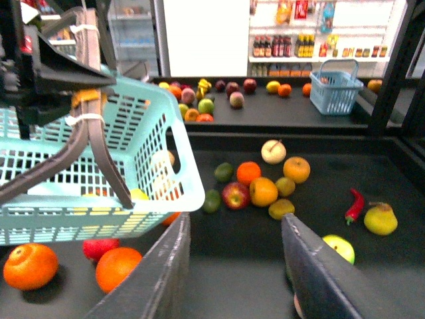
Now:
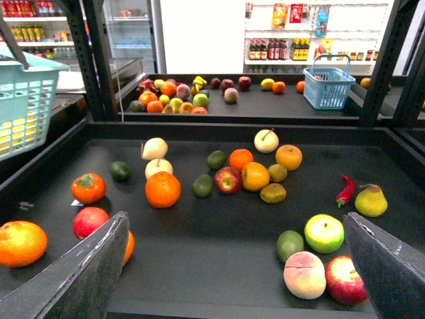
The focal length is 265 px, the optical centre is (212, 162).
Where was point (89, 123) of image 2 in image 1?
hidden
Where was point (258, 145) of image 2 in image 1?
[265, 156]
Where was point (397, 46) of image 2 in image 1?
[408, 56]
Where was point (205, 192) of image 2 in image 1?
[213, 208]
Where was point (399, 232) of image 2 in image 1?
[410, 253]
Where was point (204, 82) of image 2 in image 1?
[209, 85]
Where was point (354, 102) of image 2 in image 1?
[362, 108]
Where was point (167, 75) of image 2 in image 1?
[171, 78]
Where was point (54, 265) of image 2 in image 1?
on the gripper
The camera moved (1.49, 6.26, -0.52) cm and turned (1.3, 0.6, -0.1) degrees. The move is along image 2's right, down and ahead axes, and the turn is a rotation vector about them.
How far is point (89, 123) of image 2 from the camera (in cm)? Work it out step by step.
In image 1: hidden, so can't triangulate
Depth ≈ 104.1 cm
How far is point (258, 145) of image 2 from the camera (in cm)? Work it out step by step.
In image 1: (265, 156)
Lens distortion: small
Without the rotation = (265, 156) rotated by (-1.3, -0.6, 0.1) degrees = (262, 162)
Disparity in y = 162 - 145 = 17 px
Pixels from centre = 162 - 162 = 0 px
Depth = (focal length × move down - pixels from centre × move ahead) / disparity = (265 × 6.26 - 0 × (-0.52)) / 17 = (1658.9 - 0) / 17 = 1658.9 / 17 = 97.6 cm
